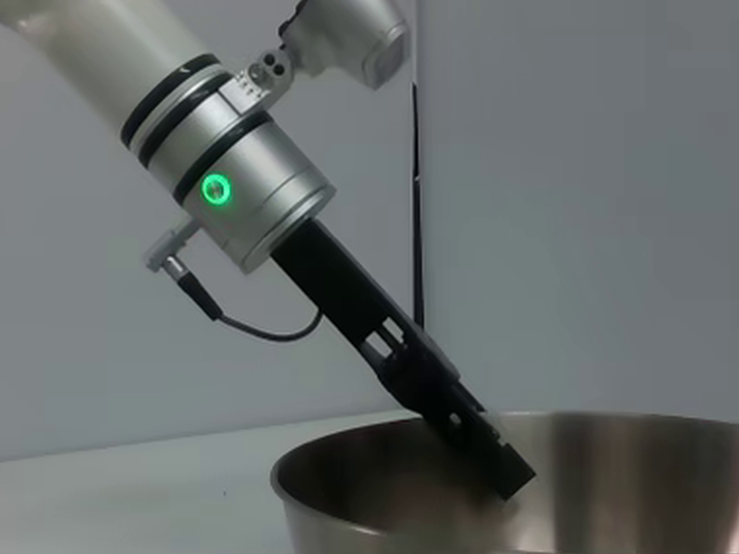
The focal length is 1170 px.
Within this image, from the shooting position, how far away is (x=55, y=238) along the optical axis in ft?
2.76

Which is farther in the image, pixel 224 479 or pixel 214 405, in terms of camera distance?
pixel 214 405

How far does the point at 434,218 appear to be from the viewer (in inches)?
39.38

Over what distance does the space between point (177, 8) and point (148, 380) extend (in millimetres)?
280

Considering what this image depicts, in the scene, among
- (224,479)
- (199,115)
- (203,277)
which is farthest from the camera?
(203,277)

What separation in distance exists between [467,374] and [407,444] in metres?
0.49

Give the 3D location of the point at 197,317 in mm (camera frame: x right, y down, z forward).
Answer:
(-134, 32, 908)

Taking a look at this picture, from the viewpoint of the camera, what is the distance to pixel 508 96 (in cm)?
90.3

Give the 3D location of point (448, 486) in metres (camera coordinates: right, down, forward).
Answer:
(0.034, 0.090, 0.502)

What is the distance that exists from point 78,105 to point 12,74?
0.05 m

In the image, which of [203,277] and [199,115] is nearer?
[199,115]

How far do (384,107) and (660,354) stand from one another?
333 mm

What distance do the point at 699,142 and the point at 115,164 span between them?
40.5 cm

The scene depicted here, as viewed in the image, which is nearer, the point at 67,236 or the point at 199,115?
the point at 199,115

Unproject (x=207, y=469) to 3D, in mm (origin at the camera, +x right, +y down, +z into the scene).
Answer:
(-113, 134, 807)

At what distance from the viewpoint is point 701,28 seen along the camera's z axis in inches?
29.25

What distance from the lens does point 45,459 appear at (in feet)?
2.74

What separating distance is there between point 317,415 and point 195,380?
11.8cm

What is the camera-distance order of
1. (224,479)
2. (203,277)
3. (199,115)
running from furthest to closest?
(203,277), (224,479), (199,115)

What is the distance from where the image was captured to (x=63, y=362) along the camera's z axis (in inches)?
33.48

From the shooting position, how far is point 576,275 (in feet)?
2.81

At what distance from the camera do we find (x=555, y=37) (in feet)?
2.80

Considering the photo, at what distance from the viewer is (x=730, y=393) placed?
74.9cm
